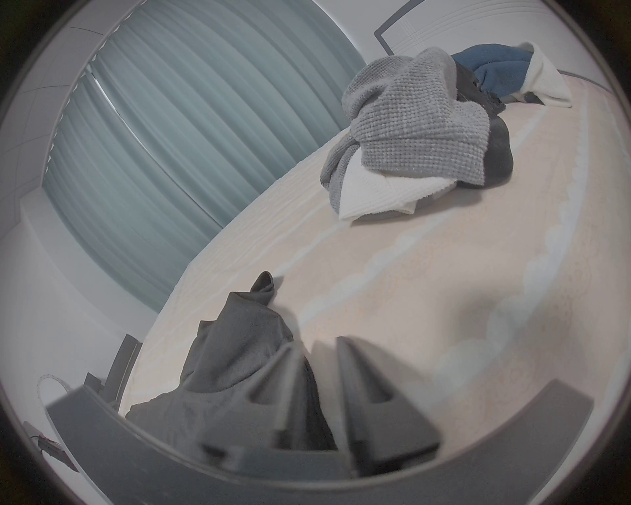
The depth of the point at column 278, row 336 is 10.0 centimeters.
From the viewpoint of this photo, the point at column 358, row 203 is 13.3 centimeters away.
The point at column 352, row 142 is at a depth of 18.3 centimeters.
